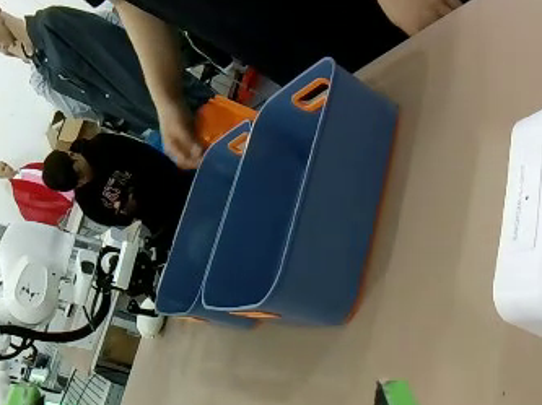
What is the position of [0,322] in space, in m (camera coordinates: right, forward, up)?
(-0.479, 0.963, -0.214)

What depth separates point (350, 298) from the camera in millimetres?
568

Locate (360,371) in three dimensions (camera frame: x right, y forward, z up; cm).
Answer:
(8.4, 52.3, -15.3)

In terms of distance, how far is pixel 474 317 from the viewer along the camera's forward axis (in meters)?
0.426

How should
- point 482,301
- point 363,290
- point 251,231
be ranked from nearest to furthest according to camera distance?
point 482,301 < point 363,290 < point 251,231

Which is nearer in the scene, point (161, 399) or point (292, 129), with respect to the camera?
point (292, 129)

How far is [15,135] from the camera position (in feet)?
15.191

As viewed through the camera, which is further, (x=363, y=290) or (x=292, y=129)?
(x=292, y=129)

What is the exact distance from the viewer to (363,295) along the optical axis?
57.1 centimetres

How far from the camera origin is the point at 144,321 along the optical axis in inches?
45.20

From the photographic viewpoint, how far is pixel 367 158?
0.597m

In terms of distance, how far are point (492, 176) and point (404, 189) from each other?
0.121m

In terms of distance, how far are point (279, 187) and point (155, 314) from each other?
1.698 ft

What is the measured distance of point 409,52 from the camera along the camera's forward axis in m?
0.664

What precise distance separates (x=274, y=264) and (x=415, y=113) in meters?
0.265

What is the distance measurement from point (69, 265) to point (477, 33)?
726 mm

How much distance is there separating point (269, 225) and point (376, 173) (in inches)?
7.54

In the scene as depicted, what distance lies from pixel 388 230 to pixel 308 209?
0.089m

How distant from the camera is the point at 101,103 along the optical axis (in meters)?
2.240

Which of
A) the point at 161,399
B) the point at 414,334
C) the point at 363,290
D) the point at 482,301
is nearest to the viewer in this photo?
the point at 482,301

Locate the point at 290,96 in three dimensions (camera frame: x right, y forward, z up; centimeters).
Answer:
(2.6, 72.3, 13.0)

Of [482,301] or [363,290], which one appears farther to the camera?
[363,290]

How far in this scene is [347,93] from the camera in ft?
1.950
